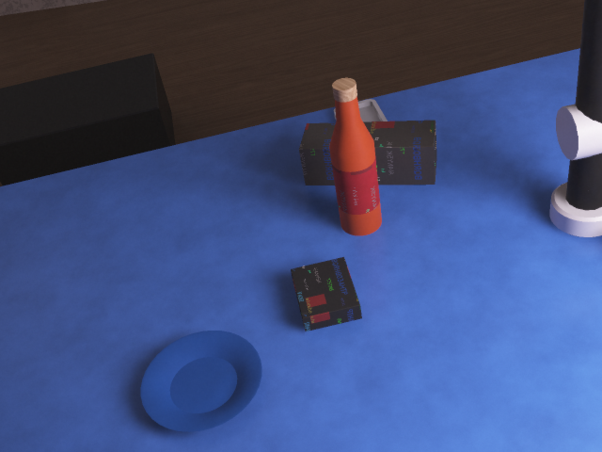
**Give me the range from the camera to the plate @ <201, 380>. Use inches. Leave out the unit.**
35.3

**What's the depth to the box @ <393, 148> (inches)? Leave out the unit.**
42.7

**How far away does the point at <153, 69> sit from the point where this was shot (inches)? Leave out the unit.**
93.0

**Work out which of the point at <599, 222> and the point at <397, 173> is closer to the camera.**
point at <599, 222>

